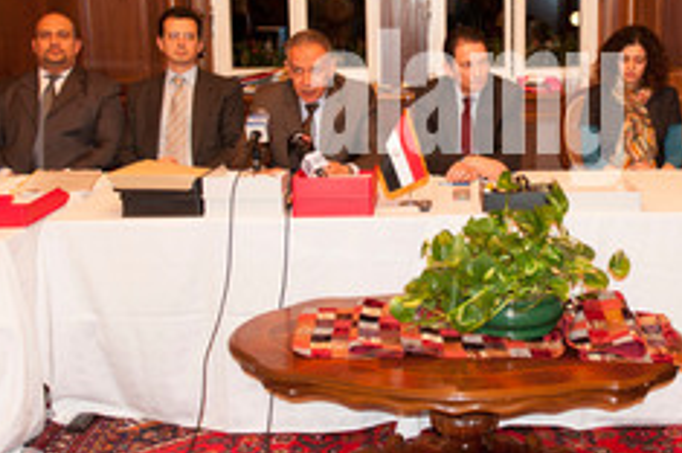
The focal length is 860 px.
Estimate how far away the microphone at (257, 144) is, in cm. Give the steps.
Edges: (256, 110), (258, 170)
Actual size across the view ≈ 19.2 cm
Size in pixels = √((258 − 256)² + (170 − 110)²) = 60 px
Depth = focal length × actual size ÷ size in pixels = 860 × 19.2 ÷ 60 = 275.2 cm
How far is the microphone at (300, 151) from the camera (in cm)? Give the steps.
Edges: (297, 131), (297, 171)
Actual size across the view ≈ 14.0 cm
Size in pixels = 171 − 131 = 40 px
Depth = focal length × actual size ÷ size in pixels = 860 × 14.0 ÷ 40 = 301.0 cm
